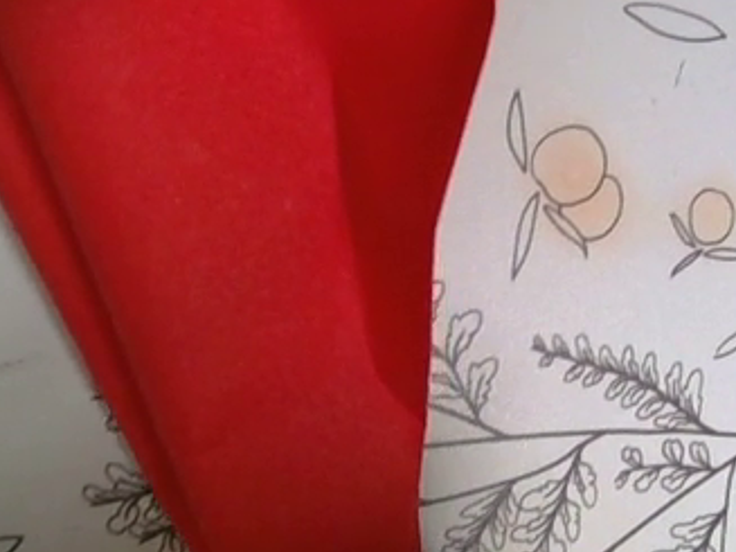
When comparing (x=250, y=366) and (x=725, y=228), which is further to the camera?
(x=725, y=228)

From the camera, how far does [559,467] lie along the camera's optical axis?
9.8cm

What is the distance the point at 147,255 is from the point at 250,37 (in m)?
0.022

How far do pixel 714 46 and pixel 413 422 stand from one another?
0.187 feet

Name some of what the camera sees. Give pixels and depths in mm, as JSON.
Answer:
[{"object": "red paper", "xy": [221, 98], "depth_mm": 80}]

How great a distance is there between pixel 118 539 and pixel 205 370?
1.8 cm

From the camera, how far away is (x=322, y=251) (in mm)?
85

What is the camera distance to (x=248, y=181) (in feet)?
0.268

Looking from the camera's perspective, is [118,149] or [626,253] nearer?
[118,149]

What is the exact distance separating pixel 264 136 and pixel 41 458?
0.117 ft

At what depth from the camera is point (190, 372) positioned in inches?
3.21

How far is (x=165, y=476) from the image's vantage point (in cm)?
8.3

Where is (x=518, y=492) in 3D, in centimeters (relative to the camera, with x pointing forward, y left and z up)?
(9.7, -1.7, -2.4)

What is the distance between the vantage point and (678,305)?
0.335ft

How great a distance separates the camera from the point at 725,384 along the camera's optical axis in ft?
0.344

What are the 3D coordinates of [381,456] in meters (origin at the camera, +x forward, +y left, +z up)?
(0.088, -0.001, -0.018)

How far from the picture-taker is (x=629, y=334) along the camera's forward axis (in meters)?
0.100
